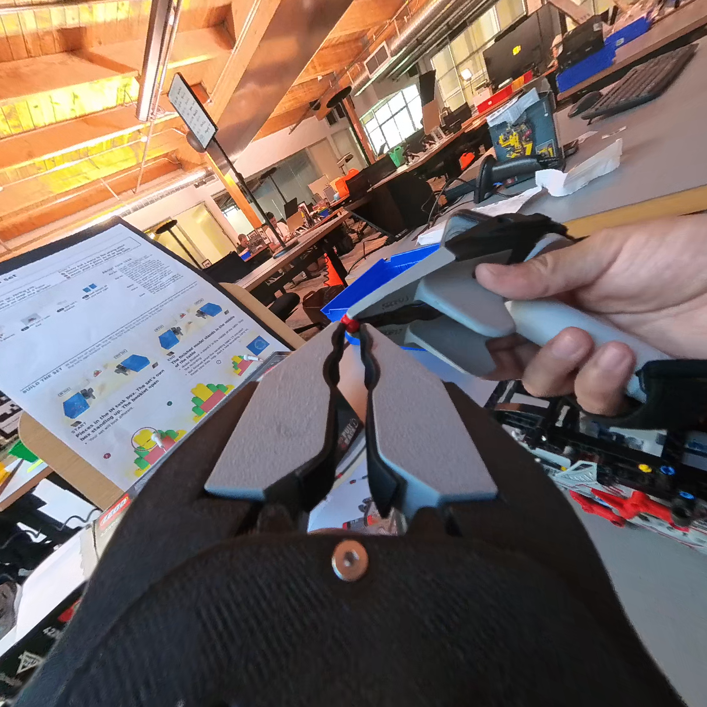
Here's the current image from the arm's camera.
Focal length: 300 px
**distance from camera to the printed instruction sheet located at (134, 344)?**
16.8 in

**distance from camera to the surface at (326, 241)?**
85.1 in

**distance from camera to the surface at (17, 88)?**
117.2 in

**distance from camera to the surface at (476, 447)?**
2.9 in

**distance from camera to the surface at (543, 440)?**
8.0 in

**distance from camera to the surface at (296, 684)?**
1.5 in

